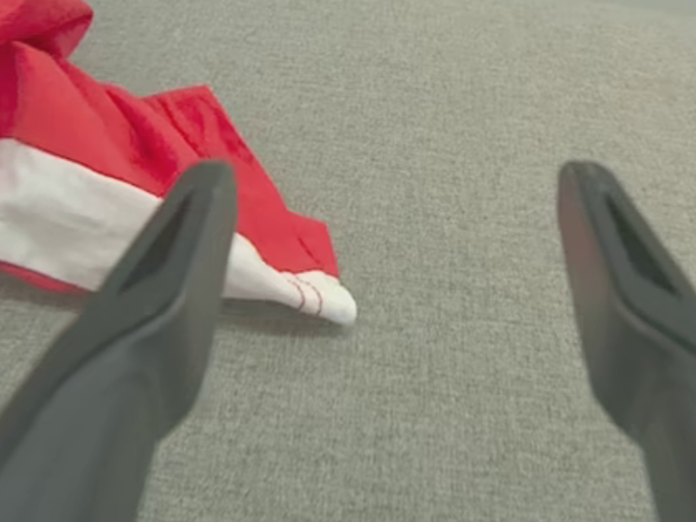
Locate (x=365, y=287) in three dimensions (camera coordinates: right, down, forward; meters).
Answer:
(0.006, 0.008, 0.257)

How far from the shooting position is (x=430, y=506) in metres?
0.211

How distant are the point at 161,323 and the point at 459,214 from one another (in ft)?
0.700

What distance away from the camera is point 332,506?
0.208 meters

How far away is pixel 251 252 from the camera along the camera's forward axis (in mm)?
227

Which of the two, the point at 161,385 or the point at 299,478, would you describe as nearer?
the point at 161,385

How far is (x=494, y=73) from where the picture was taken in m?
0.362

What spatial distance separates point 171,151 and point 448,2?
0.792ft

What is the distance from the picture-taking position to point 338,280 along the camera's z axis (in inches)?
9.99

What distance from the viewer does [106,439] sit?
0.074 meters

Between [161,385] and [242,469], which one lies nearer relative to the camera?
[161,385]

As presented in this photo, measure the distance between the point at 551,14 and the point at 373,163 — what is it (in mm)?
198

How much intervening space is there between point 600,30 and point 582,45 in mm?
35

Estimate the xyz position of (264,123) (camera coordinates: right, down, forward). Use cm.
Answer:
(-3.2, -5.5, 31.5)

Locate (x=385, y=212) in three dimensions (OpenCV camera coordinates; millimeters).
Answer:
(14, -17, 283)

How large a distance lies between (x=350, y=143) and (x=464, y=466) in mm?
138

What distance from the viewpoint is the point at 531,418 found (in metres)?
0.230

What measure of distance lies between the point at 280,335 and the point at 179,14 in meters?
0.208

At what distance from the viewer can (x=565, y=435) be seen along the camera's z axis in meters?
0.228

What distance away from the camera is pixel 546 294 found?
0.862 feet
